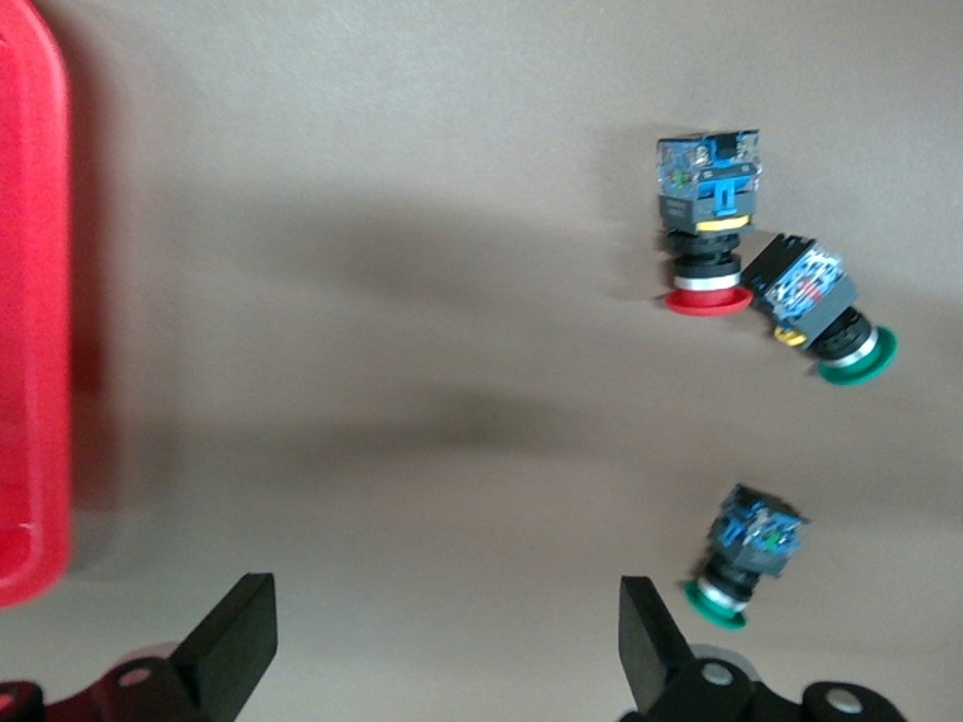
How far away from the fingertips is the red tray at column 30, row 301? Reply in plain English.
Roughly 19.1 cm.

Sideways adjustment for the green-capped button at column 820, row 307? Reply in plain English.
17.0 cm right.

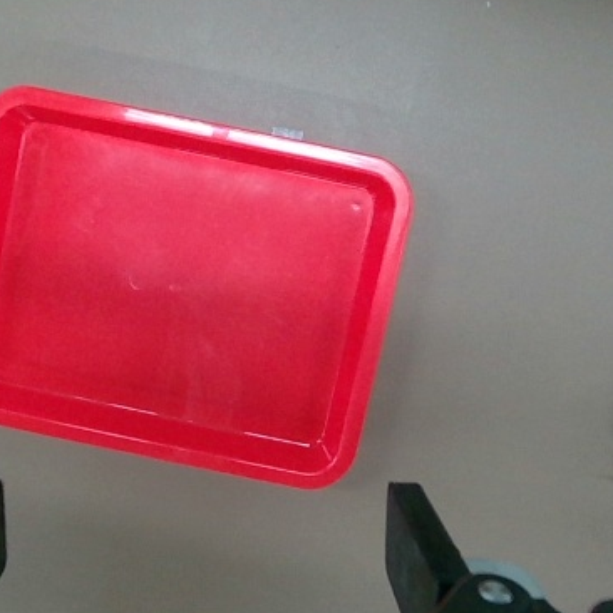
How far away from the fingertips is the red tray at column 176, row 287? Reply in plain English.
Roughly 36.2 cm.

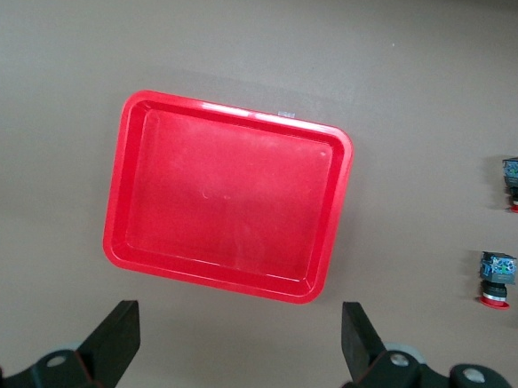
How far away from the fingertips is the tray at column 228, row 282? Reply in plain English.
Roughly 35.6 cm.

